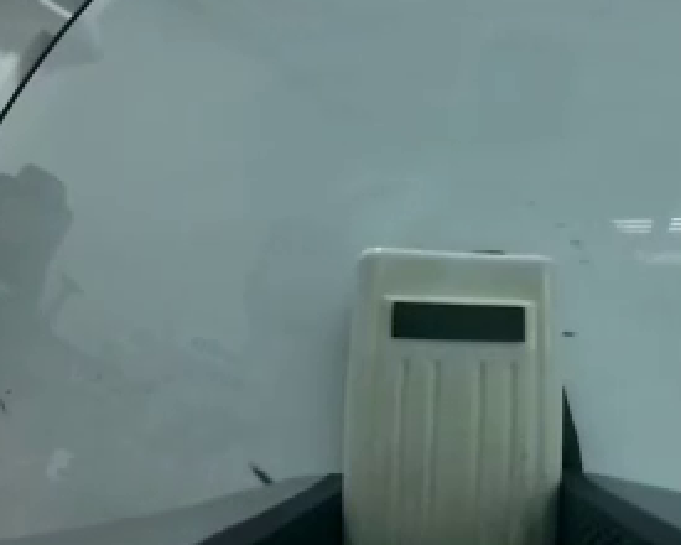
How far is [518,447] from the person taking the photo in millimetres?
76

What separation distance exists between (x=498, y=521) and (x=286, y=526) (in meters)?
0.048

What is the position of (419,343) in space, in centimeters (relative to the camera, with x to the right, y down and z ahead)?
(1.9, 1.8, 9.1)

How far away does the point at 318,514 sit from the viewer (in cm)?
7.5

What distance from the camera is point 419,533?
74 mm

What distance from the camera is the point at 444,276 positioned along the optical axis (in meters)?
0.093

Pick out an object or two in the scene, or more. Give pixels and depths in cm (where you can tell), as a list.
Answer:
- whiteboard [640,90]
- eraser [442,412]: 8.4 cm

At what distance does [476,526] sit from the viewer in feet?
0.234

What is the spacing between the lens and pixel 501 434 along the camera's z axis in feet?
0.258

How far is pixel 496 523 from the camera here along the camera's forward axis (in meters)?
0.070

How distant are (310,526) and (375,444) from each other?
0.078 ft

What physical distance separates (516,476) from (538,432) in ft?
0.040

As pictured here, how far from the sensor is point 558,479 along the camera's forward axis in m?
0.071

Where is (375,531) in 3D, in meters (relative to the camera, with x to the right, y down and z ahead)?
(0.005, 0.060, 0.077)
